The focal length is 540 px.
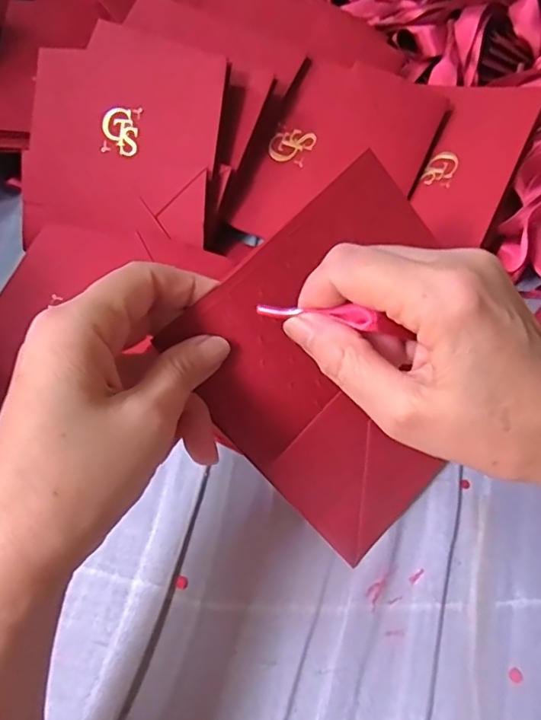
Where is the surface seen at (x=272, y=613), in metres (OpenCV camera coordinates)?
(0.001, 0.115, 0.245)

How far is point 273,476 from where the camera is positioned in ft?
0.79

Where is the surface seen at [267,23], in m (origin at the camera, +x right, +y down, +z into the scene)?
(-0.002, -0.242, 0.391)

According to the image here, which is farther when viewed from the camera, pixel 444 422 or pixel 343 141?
pixel 343 141

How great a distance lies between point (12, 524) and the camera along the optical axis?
0.506 ft

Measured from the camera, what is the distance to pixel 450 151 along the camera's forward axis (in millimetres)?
365

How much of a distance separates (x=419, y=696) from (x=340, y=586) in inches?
2.05

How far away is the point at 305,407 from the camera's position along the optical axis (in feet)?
0.78

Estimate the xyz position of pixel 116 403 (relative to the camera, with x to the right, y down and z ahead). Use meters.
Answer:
(-0.050, 0.014, 0.177)

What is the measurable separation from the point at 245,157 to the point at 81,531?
0.29 meters

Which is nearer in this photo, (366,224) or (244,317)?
(244,317)

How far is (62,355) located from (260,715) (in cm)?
16.6

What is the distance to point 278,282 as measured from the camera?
0.23 m

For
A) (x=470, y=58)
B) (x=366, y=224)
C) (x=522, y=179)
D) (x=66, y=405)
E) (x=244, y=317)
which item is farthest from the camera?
(x=470, y=58)

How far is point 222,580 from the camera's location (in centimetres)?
25.5

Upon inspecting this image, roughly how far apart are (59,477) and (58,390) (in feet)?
0.09

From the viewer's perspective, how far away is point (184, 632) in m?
0.24

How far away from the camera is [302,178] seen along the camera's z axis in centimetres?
37.8

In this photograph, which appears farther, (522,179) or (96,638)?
(522,179)

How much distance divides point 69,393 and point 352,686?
16.8 centimetres

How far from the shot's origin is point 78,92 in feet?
1.22

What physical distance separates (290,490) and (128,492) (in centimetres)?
8.9

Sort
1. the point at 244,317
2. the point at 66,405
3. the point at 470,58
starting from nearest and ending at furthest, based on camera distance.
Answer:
the point at 66,405, the point at 244,317, the point at 470,58
